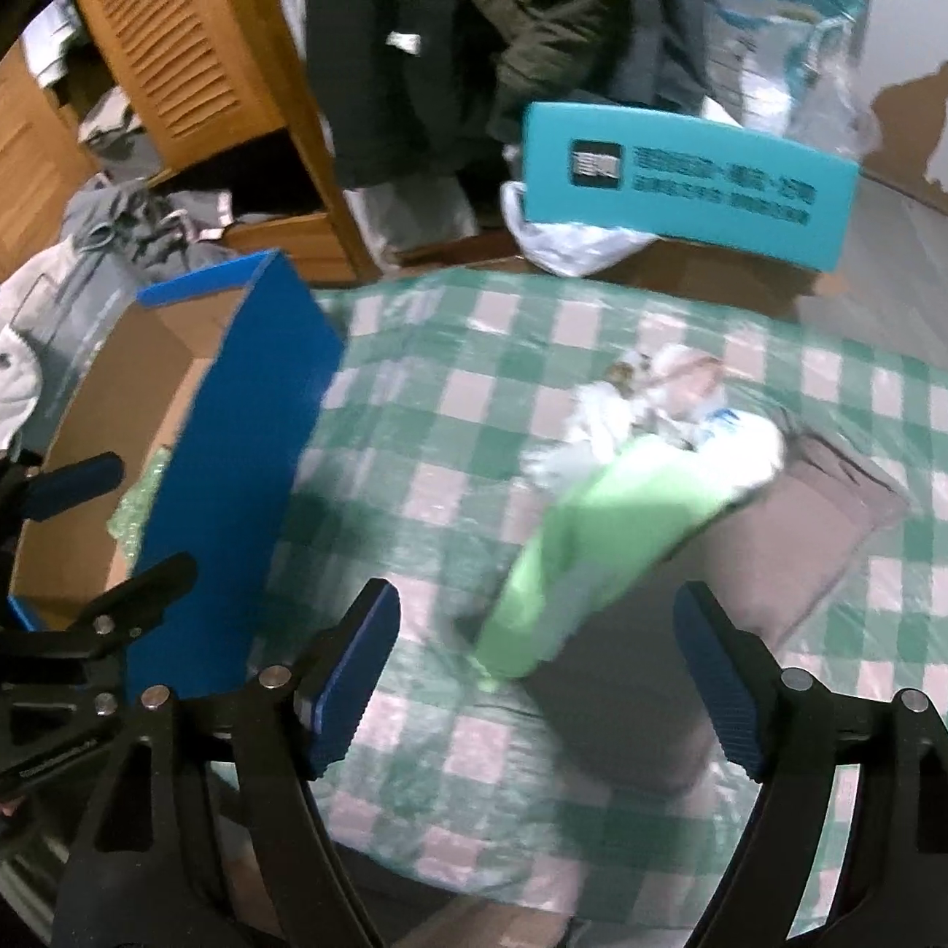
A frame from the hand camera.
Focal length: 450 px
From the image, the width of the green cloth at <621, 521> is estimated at 5.6 centimeters.
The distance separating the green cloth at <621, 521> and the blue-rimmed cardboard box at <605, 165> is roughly 35.8 centimeters.
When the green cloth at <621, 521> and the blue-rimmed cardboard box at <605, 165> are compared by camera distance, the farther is the blue-rimmed cardboard box.
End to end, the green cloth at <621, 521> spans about 15.8 centimeters.
